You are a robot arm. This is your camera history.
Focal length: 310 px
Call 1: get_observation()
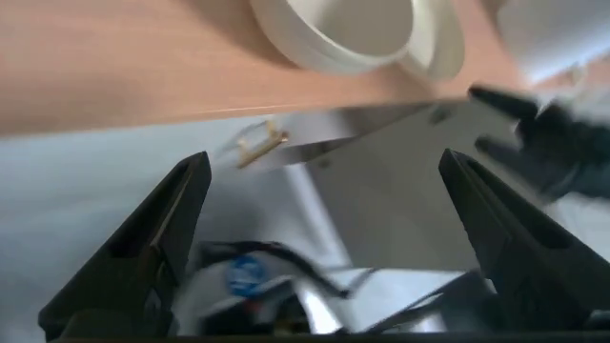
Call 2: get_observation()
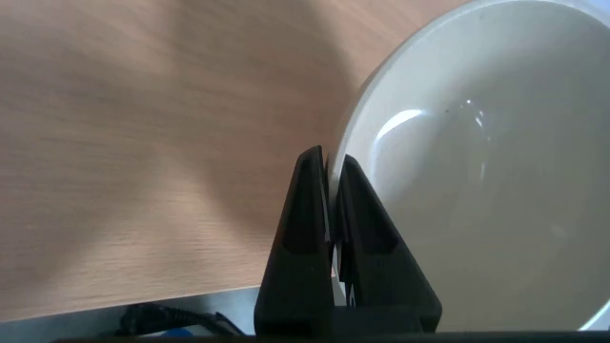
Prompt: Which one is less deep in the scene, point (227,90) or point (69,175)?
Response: point (69,175)

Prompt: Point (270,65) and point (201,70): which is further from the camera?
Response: point (270,65)

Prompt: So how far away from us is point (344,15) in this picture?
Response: 0.220 meters

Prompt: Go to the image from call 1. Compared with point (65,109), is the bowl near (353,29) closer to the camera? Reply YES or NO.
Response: NO

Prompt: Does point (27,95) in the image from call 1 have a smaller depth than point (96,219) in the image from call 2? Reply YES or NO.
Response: NO

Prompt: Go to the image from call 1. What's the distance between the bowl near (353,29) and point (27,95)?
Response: 0.236 meters

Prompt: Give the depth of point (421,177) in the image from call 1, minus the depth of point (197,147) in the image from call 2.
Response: 0.593 meters

